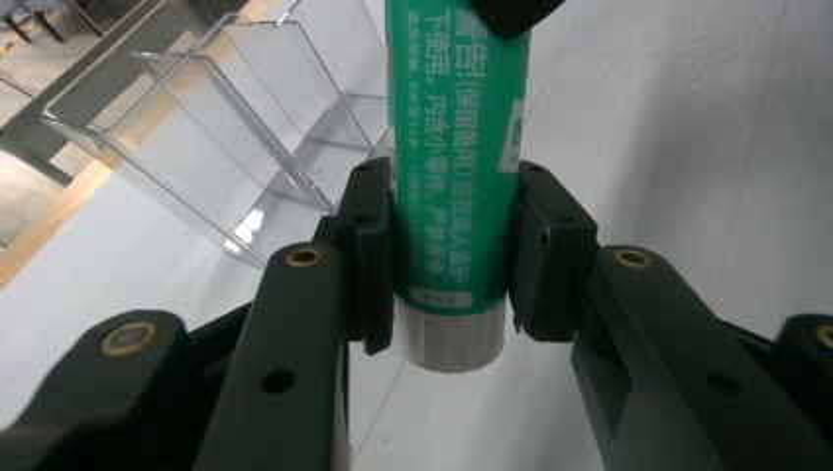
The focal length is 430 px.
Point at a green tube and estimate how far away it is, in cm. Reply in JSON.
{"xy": [458, 69], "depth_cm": 7.8}
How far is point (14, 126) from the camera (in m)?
1.206
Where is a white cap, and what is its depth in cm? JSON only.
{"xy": [448, 344], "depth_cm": 9.9}
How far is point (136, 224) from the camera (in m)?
0.278
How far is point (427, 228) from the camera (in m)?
0.091
